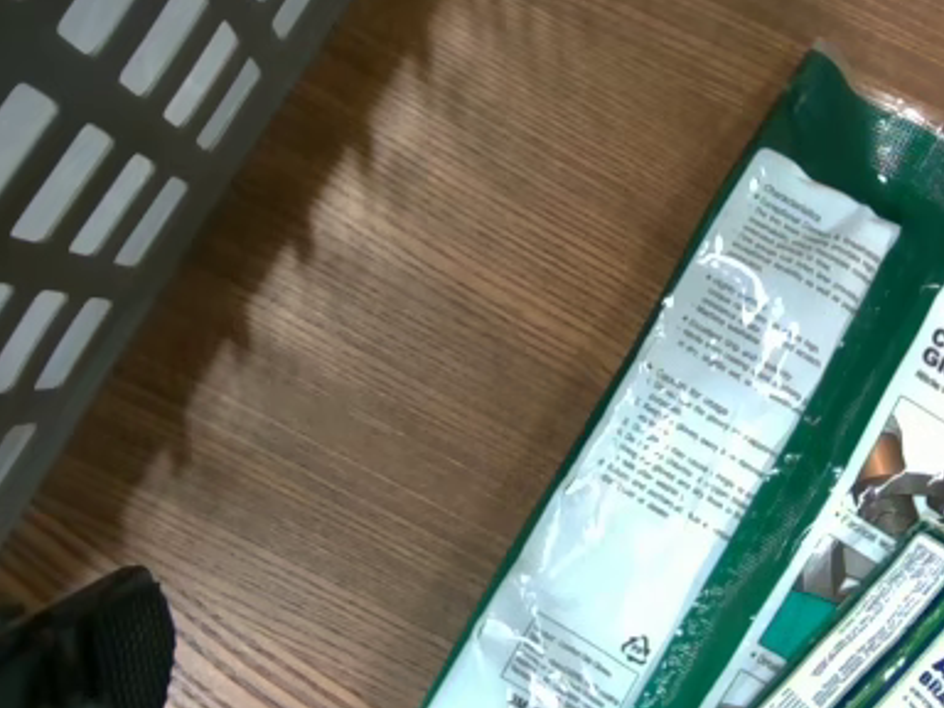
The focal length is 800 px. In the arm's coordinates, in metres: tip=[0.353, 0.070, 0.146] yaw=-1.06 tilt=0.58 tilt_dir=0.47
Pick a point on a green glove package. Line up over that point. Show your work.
Green glove package: at (861, 372)
Going straight down, the gripper lands at: (570, 502)
Error right in the picture ≈ 0.087 m
Error up in the picture ≈ 0.039 m
Picture right, in the arm's axes = (cos(yaw), sin(yaw)) = (cos(-1.06), sin(-1.06)) = (0.489, -0.872)
Picture up, in the arm's axes = (-sin(yaw), cos(yaw)) = (0.872, 0.489)
Move = error right × picture right + error up × picture up = 0.087 × (0.489, -0.872) + 0.039 × (0.872, 0.489) = (0.077, -0.057) m
Target = tip + move = (0.353, 0.070) + (0.077, -0.057) = (0.430, 0.013) m
Length of the move = √(0.077² + (-0.057)²) = 0.096 m
Lined up already (within 0.02 m)? 0.096 ≥ 0.02, so no
